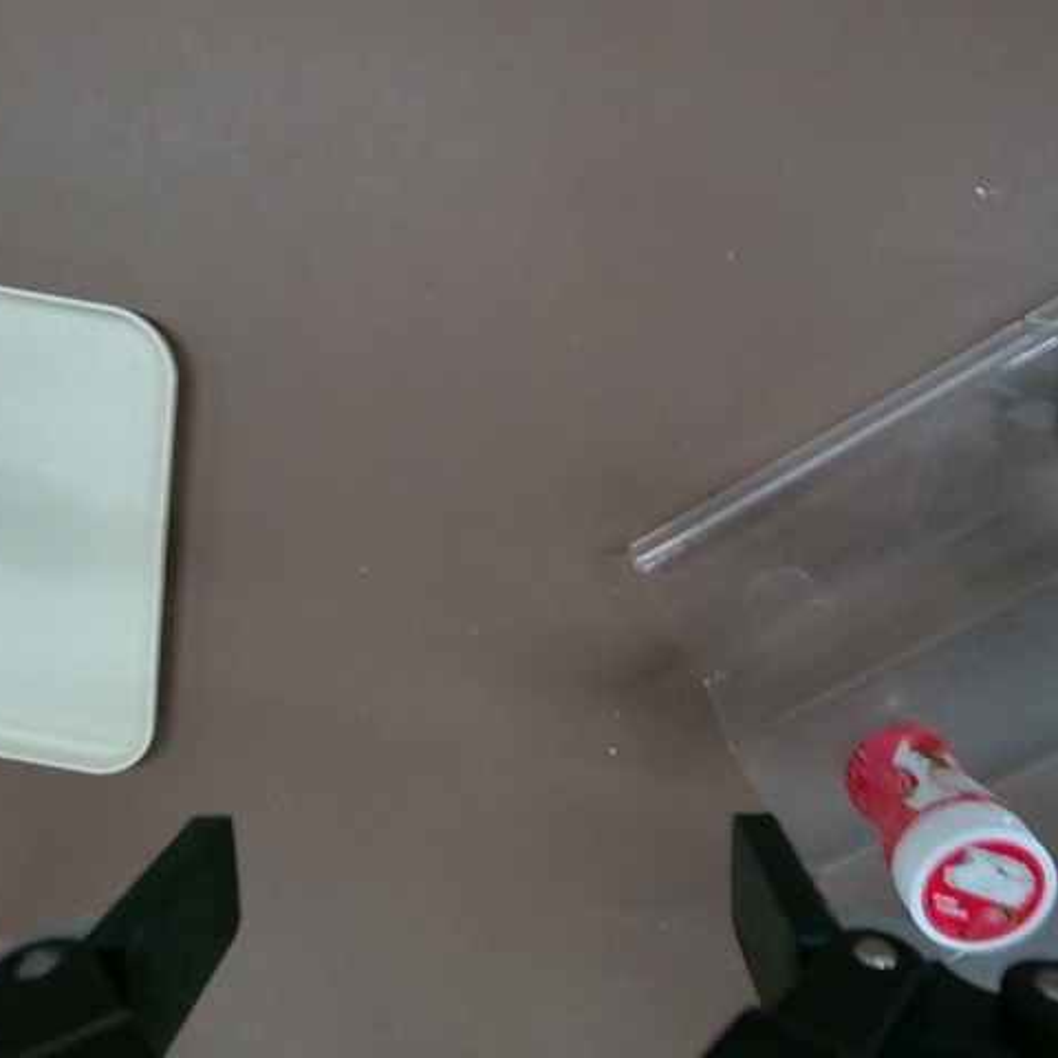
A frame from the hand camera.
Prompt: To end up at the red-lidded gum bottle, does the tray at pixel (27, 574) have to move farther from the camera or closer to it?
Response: Closer

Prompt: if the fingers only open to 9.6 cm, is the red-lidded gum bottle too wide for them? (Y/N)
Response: N

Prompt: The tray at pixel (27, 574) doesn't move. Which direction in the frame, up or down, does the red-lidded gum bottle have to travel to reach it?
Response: Up

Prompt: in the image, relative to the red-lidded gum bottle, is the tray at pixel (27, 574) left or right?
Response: Left

